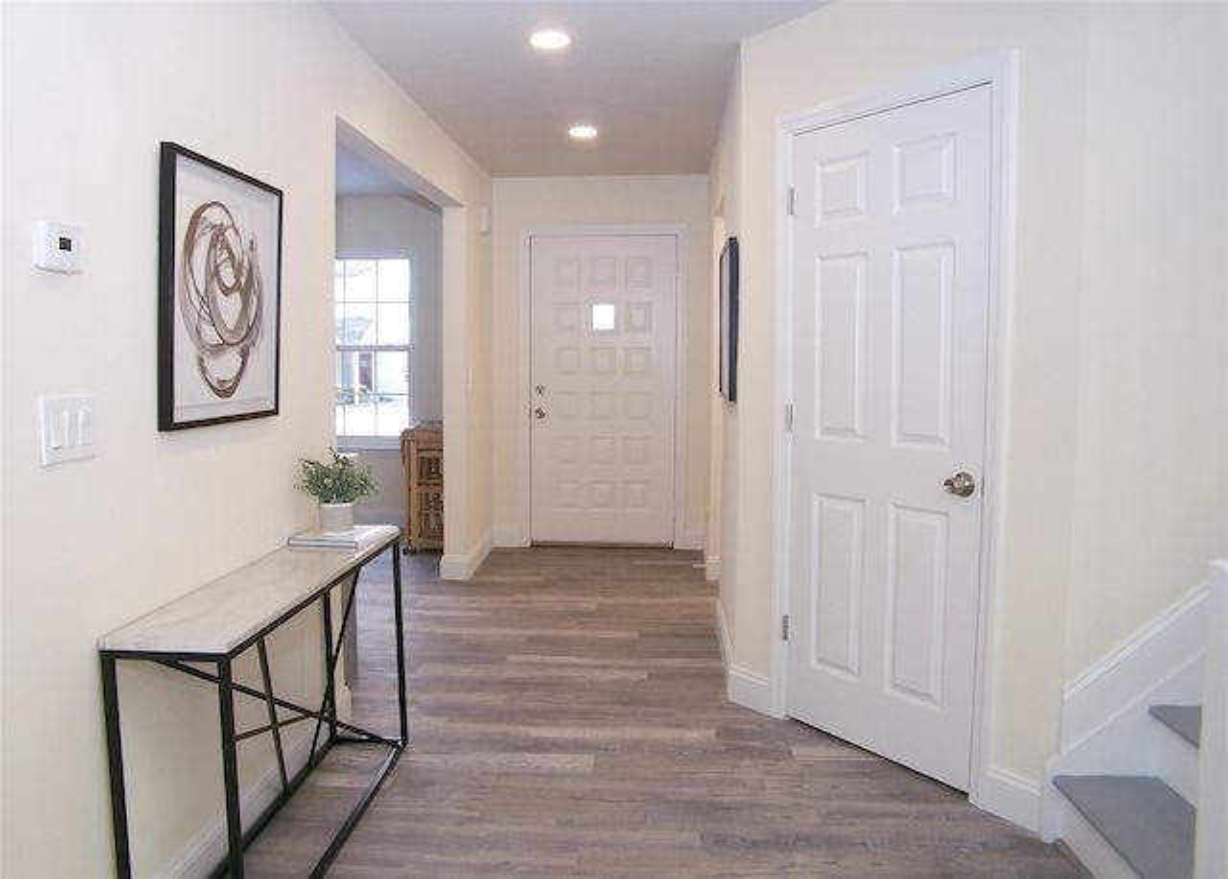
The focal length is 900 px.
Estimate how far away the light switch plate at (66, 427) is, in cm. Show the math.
Opposite edges: (66, 396), (66, 462)
True size ≈ 12.6 cm
Size in pixels = 462 - 396 = 66 px
Depth = focal length · true size / size in pixels = 900 · 12.6 / 66 = 171.8 cm
